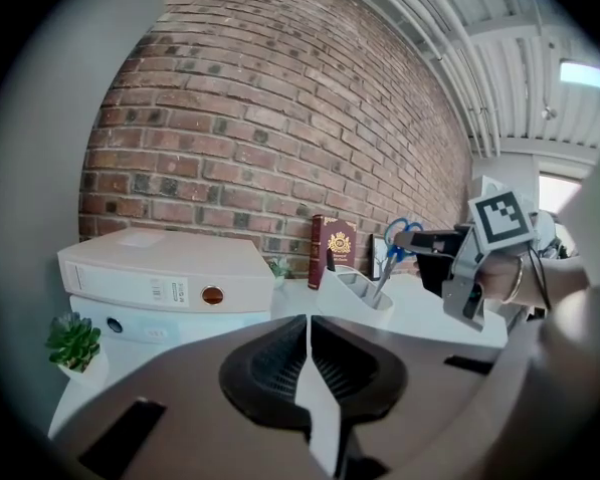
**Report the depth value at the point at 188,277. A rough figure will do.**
Looks like 16 centimetres.

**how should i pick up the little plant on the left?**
hold it gently by its white pot so you don't squash the leaves.

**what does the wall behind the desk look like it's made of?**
it looks like it's made of brick.

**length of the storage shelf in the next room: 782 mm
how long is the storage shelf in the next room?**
782 mm

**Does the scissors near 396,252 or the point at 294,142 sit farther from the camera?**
The point at 294,142, it's more distant.

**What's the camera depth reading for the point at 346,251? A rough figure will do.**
It's about 49 centimetres away.

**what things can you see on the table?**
binders, small plants, a dark red book, a white holder and a small frame

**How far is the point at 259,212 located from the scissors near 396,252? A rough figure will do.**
roughly 35 centimetres

